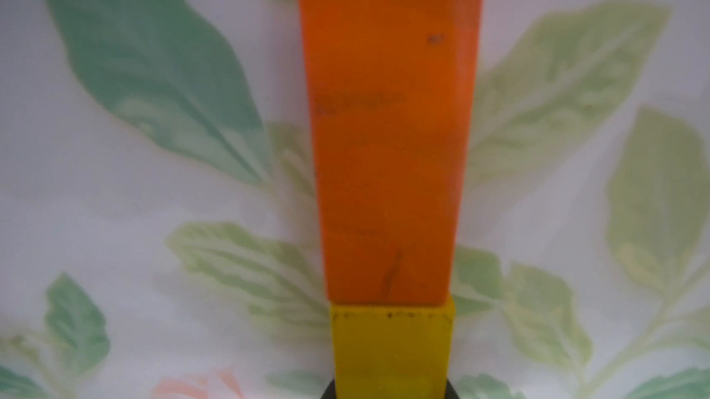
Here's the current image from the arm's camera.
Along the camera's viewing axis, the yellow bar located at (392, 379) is 0.075 m out.
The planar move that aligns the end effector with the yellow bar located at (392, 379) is 0.000 m right and 0.019 m up.
